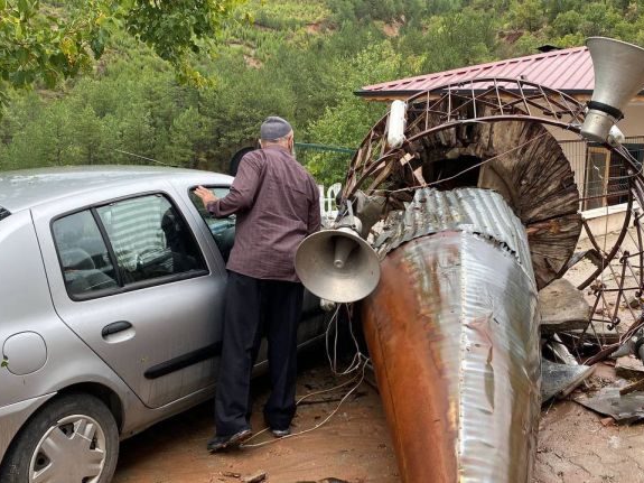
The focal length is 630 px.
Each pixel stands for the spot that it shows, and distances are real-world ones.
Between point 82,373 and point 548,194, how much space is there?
3779 mm

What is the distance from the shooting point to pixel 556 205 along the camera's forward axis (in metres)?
5.05

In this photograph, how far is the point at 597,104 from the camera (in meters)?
3.42

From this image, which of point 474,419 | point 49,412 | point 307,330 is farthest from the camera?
point 307,330

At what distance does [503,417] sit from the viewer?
2428 mm

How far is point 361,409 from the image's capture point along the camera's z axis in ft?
13.9

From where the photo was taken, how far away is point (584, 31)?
130 ft

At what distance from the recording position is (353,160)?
5.22 m

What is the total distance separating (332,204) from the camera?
13.9 m

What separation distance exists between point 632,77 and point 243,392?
2760 mm

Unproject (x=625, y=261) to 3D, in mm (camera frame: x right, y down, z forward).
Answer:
(2302, 153, 4707)

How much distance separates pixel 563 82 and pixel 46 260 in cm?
1212

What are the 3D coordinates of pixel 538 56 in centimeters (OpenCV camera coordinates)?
(546, -467, 1573)

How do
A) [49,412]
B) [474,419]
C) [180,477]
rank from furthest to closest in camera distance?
1. [180,477]
2. [49,412]
3. [474,419]

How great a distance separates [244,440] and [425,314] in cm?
151

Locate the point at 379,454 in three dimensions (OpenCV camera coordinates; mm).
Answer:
(330, 1227, 3606)

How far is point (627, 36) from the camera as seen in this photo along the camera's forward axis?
36790 millimetres

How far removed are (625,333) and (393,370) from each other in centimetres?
244

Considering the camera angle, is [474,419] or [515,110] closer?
[474,419]

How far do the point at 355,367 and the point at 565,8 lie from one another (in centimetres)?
4698

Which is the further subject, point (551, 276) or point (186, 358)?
point (551, 276)

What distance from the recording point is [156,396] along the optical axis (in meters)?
3.36

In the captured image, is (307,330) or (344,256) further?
(307,330)
